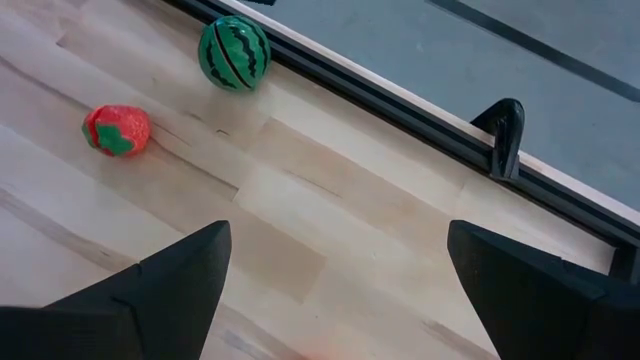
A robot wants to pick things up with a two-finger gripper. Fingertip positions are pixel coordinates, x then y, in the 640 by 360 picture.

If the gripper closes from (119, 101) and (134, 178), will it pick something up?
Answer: Yes

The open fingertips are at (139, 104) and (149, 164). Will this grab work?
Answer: Yes

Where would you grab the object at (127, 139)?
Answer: [[111, 179], [141, 95]]

